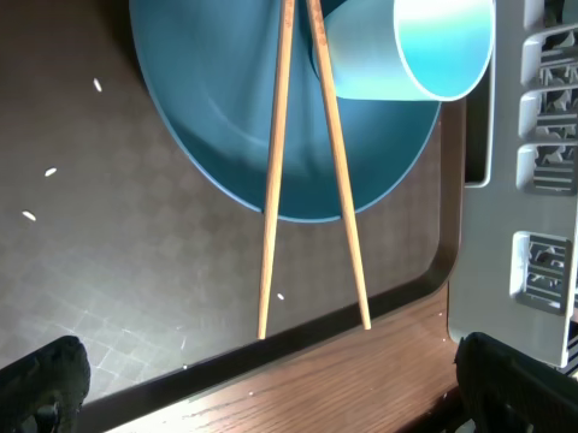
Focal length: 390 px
Quick one: depth of the spot at x=497, y=161? In cm, please. Answer in a sentence.
It's roughly 32.9 centimeters from the lens.

Estimate the distance from the camera to the spot at x=564, y=22. In cm, please. Tell me briefly.
Around 28.1 centimeters.

Is distance camera to the spot at x=334, y=94 smaller than 38 centimeters? Yes or no?
yes

Tell me the distance from the viewpoint to the spot at x=372, y=21. In cm, please. Tell me briefly.
Somewhere near 19.8 centimeters.

For this image, determine the depth of the spot at x=16, y=102. In cm, please. Tell me briefly.
Estimated at 17.8 centimeters.

distance from camera to the spot at x=186, y=30? In cm, please. Answer in a sentence.
That's 21.2 centimeters.

